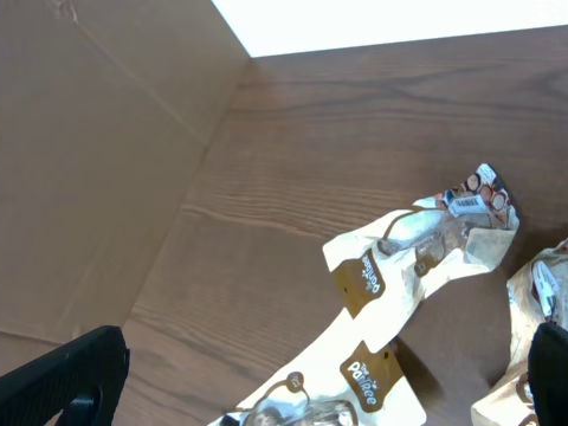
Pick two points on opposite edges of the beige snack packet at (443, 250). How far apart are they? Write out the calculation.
True span ≈ 20.4 cm
Edges: (345, 299), (515, 215)
Span in pixels = √((515 - 345)² + (299 - 215)²) = 190 px
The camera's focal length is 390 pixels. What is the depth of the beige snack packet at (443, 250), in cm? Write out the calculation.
Distance = focal length × true span / span in pixels = 390 × 20.4 / 190 = 41.9 cm
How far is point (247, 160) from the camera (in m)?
0.654
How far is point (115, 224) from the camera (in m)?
0.579
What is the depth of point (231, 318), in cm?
52.6
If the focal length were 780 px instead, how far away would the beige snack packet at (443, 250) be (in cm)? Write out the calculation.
Distance = focal length × true span / span in pixels = 780 × 20.4 / 190 = 83.7 cm
